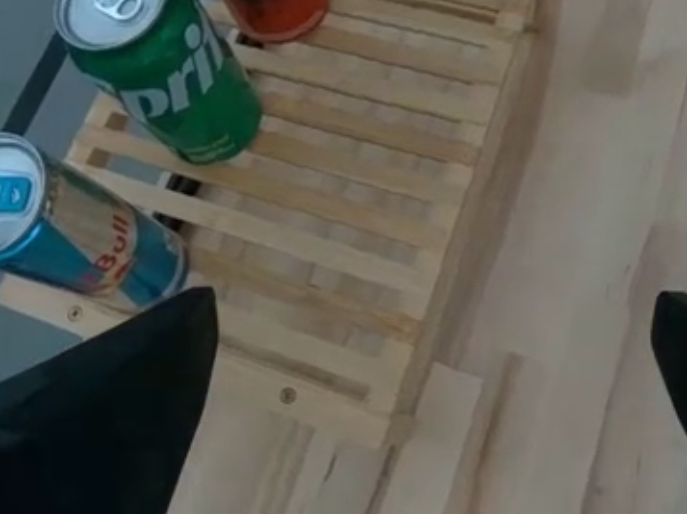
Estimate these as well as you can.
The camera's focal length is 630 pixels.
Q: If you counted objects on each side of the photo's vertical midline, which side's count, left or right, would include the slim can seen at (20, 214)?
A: left
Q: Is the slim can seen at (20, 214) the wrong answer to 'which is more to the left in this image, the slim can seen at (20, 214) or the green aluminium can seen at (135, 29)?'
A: no
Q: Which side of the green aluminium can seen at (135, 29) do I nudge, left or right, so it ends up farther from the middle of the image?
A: right
